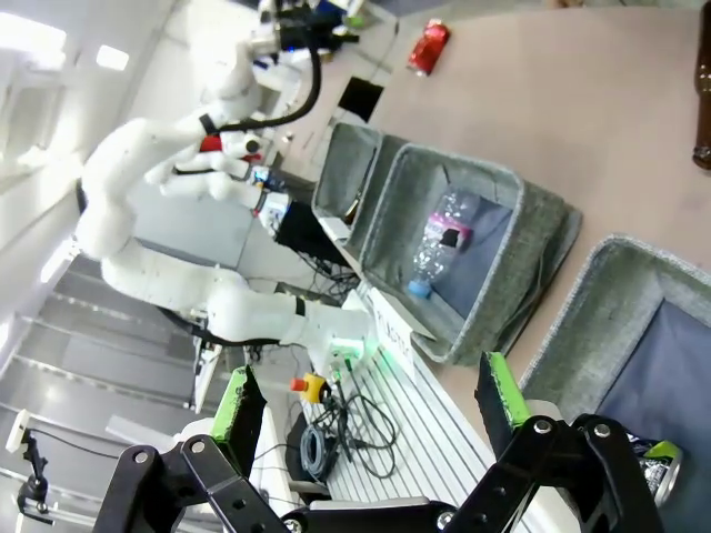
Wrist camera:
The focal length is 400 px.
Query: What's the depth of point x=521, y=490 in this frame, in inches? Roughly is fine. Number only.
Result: 3
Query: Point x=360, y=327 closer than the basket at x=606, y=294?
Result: No.
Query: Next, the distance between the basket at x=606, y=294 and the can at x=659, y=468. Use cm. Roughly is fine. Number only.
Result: 16
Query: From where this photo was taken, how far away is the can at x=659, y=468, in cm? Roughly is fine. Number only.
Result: 22
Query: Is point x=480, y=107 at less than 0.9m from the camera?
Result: Yes.
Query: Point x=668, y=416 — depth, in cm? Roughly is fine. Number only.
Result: 26
